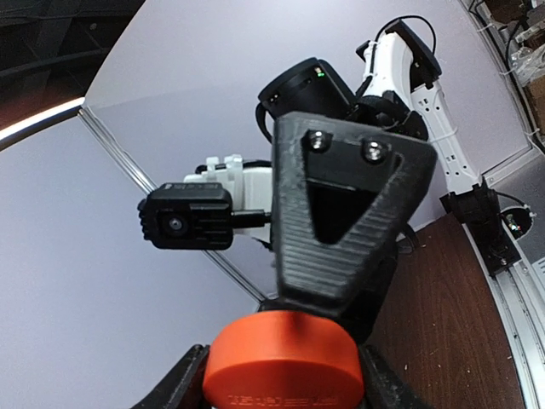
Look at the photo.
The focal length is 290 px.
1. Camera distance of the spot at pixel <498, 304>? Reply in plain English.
Roughly 37.3 centimeters from the viewpoint.
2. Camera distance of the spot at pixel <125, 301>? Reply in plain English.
Roughly 67.2 centimeters from the viewpoint.
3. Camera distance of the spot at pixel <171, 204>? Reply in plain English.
Roughly 14.6 centimeters from the viewpoint.
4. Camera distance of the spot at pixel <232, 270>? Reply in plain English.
Roughly 100.1 centimeters from the viewpoint.
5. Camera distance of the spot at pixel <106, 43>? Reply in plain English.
Roughly 246.4 centimeters from the viewpoint.
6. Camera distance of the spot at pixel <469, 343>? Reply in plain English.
Roughly 36.7 centimeters from the viewpoint.
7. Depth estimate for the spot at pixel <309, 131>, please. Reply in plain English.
10.4 centimeters.
